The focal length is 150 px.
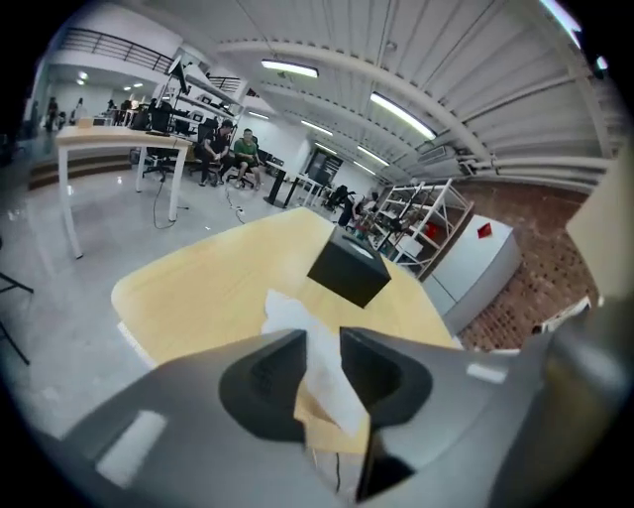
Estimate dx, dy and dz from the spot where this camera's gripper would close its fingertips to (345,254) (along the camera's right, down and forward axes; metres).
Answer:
(0.030, -0.053, 0.116)

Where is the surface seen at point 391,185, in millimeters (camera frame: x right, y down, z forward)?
(2827, -2755, 5282)

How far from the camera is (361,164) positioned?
506.6cm

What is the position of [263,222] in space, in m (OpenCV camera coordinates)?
(-0.132, -0.073, 0.328)

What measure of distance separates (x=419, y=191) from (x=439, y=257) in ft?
4.28

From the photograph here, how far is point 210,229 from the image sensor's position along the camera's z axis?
53.69 inches

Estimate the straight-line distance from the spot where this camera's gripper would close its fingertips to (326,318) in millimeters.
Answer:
97

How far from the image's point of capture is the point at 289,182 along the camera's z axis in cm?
625.8

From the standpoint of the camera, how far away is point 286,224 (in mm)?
387

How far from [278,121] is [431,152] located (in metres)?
5.34

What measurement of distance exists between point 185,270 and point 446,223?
9.735 feet

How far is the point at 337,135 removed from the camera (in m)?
4.67

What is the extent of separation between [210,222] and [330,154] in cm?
528.9

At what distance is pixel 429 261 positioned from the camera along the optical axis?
7.526 ft

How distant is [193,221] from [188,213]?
184 mm

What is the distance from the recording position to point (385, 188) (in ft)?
17.65

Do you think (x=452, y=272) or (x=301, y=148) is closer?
(x=452, y=272)

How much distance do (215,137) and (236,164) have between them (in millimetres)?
728

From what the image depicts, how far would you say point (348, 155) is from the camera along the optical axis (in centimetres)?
500.2

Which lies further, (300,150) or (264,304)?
(300,150)

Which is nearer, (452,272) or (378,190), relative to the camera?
(452,272)

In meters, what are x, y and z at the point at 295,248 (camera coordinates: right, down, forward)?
(-0.052, -0.013, 0.313)

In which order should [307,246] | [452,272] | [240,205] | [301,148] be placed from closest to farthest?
[307,246], [452,272], [240,205], [301,148]

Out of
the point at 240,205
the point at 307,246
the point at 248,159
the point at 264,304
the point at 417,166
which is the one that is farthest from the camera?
the point at 417,166

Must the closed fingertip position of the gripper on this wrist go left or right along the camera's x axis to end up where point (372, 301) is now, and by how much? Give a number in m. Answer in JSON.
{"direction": "right", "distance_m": 0.101}

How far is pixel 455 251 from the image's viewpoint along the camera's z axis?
1303 mm

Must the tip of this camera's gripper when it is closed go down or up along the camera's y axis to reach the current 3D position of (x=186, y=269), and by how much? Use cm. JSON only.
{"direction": "up", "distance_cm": 3.5}
